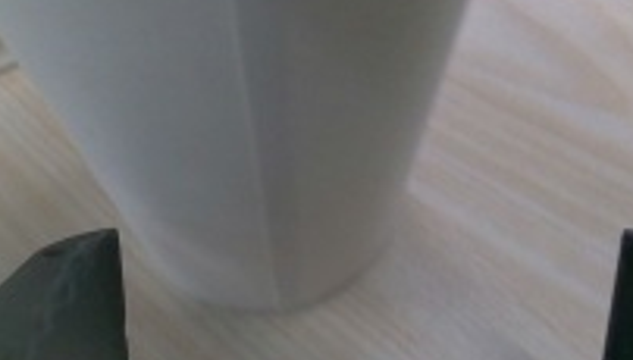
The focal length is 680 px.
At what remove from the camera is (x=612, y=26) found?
17.3cm

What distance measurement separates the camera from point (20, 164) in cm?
15.2

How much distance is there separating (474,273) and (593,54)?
6.9cm

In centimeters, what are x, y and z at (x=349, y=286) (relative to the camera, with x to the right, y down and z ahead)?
(0.6, 2.1, 13.2)

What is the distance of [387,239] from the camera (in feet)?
0.431

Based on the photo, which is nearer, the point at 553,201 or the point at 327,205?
the point at 327,205

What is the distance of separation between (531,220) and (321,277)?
4.8 centimetres

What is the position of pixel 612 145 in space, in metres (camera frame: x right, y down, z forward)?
(0.065, -0.007, 0.151)

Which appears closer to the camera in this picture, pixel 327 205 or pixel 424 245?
pixel 327 205

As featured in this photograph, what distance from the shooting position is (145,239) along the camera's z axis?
0.125m

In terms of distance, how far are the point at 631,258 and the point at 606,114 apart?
0.075m

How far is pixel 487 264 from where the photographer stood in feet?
0.441

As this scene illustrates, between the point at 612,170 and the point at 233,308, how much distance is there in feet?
0.281

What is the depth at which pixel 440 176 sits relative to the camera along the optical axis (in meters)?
0.147

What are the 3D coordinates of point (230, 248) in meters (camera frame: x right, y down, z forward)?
(-0.014, 0.011, 0.108)

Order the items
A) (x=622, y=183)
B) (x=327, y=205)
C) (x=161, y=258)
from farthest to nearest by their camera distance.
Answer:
(x=622, y=183), (x=161, y=258), (x=327, y=205)

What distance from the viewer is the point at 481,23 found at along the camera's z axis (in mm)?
174

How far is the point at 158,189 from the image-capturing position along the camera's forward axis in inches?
3.79

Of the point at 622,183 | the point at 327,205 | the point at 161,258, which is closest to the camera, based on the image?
the point at 327,205

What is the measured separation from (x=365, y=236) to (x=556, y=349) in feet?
0.137

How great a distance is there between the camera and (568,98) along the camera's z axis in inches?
6.28

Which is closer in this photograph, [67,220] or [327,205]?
[327,205]
